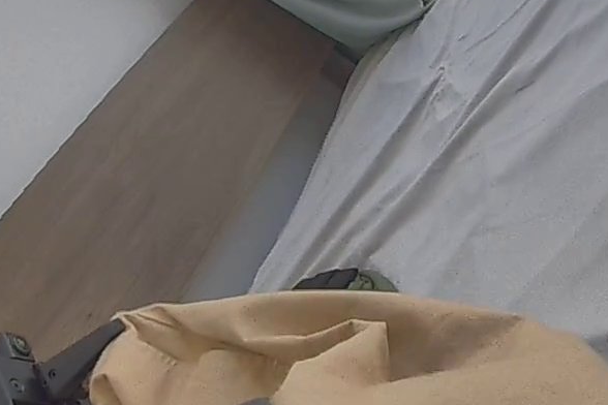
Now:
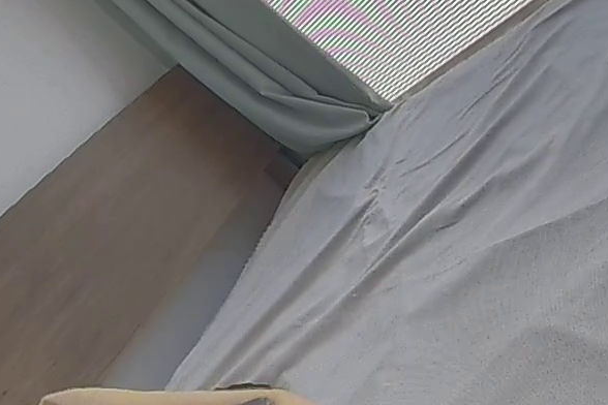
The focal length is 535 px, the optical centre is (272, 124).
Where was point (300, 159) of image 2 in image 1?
[356, 54]
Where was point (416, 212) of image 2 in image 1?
[489, 80]
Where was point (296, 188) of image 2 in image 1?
[356, 82]
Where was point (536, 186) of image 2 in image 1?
out of view
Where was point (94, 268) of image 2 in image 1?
[164, 183]
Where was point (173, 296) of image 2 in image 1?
[245, 202]
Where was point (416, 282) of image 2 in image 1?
[500, 146]
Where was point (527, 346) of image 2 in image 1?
out of view
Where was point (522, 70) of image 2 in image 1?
out of view
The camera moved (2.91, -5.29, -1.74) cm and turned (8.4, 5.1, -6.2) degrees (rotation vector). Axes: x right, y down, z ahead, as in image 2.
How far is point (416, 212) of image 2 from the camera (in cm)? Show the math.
Match in image 1: (489, 80)
Lens distortion: too large to triangulate
Depth ~ 77.2 cm
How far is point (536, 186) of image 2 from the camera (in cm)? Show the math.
Match in image 1: out of view, so can't triangulate
Depth ~ 58.3 cm
